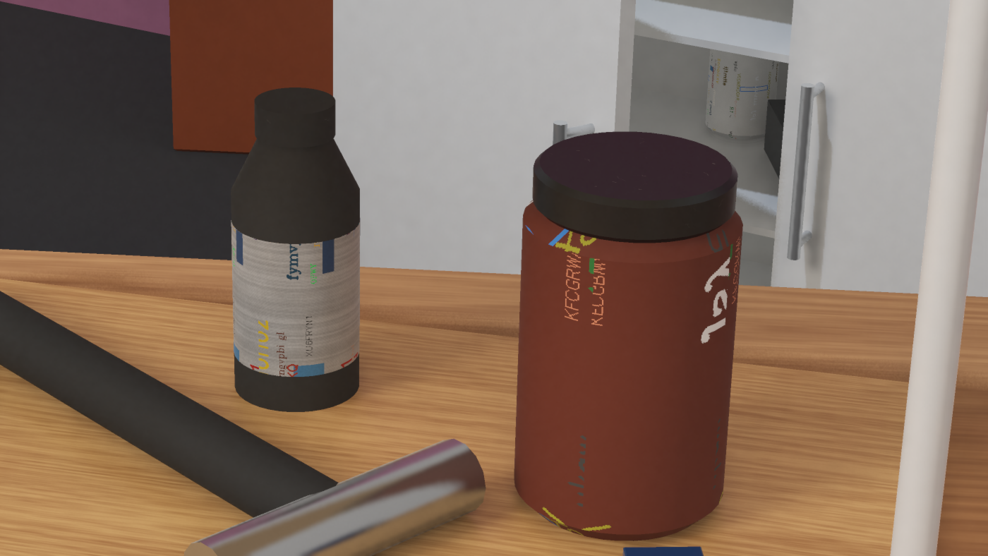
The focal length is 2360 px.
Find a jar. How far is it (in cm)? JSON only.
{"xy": [627, 334], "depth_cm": 77.9}
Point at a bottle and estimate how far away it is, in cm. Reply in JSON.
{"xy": [296, 259], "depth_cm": 87.5}
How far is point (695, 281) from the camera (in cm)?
77.7
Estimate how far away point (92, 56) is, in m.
3.397
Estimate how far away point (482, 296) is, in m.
1.029
